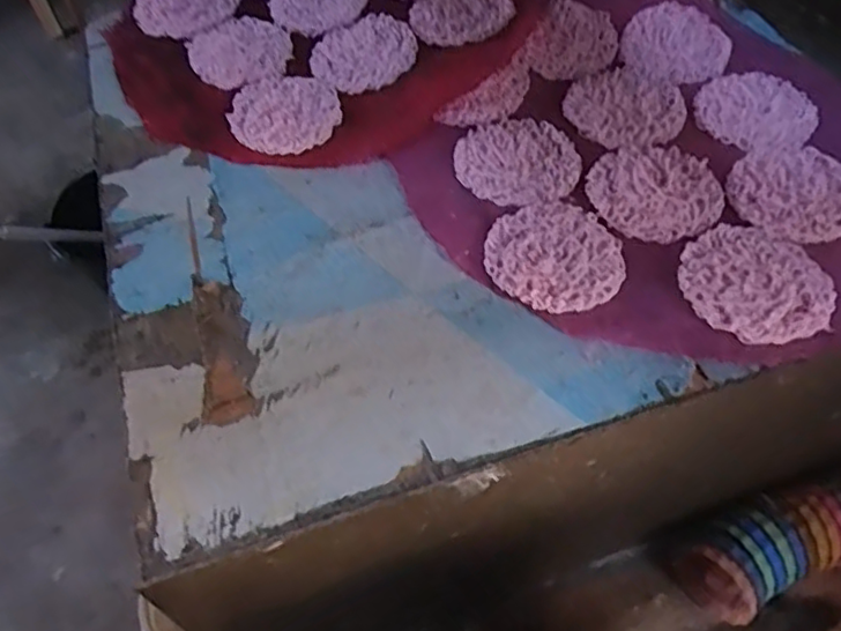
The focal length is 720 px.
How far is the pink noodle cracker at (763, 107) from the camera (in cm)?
49.6
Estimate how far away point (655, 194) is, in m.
0.447
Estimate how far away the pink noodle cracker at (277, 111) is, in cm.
51.2
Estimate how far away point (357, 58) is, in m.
0.546
